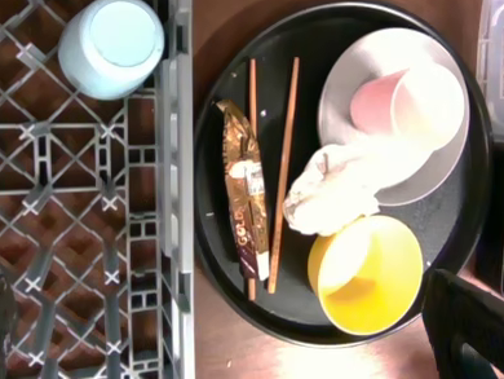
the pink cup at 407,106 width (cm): 6.4
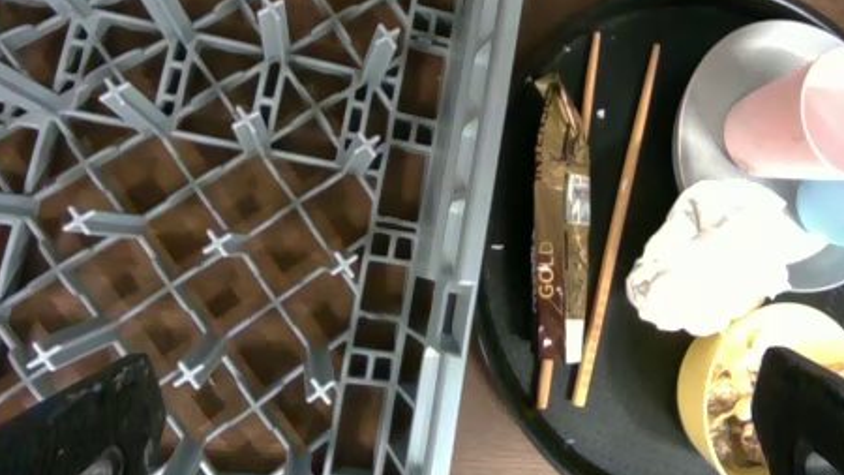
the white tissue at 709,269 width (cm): 7.3
